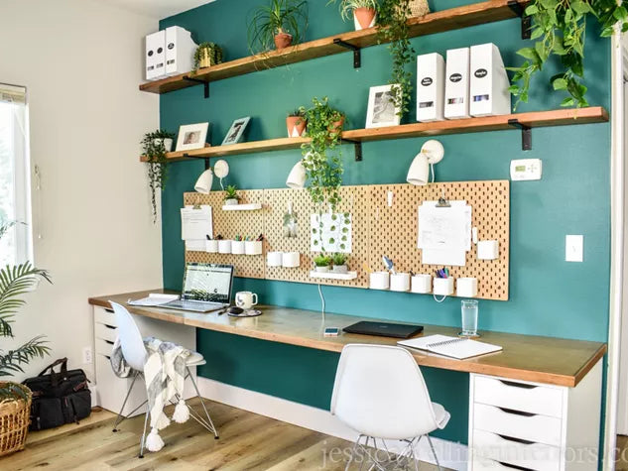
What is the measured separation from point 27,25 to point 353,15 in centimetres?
196

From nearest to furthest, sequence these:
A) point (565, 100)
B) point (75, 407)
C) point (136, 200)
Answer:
point (565, 100)
point (75, 407)
point (136, 200)

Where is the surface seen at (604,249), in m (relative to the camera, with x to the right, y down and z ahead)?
(1.23, 0.06, 2.42)

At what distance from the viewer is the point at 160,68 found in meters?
3.80

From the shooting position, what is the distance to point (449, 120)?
8.43ft

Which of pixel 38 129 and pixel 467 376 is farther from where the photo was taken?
pixel 38 129

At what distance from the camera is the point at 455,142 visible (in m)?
2.75

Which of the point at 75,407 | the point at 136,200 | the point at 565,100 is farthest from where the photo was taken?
the point at 136,200

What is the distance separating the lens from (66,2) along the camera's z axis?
3.59 metres

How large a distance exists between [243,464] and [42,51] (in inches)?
106

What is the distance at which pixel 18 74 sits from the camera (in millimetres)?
3373

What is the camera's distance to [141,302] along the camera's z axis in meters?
3.46

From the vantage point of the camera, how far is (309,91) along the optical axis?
3.32 meters

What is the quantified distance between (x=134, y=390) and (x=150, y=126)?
6.03ft

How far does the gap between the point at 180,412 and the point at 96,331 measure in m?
1.08

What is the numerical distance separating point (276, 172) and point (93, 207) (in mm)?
1278

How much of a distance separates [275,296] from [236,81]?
4.61ft

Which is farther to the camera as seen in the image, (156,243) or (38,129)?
(156,243)

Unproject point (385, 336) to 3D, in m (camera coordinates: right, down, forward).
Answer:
(0.32, 0.45, 2.53)

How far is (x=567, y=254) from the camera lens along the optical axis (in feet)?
8.17

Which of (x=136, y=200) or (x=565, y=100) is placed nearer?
(x=565, y=100)

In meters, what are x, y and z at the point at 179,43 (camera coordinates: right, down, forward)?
(-0.88, -1.25, 3.71)

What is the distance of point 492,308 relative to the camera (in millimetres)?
2677
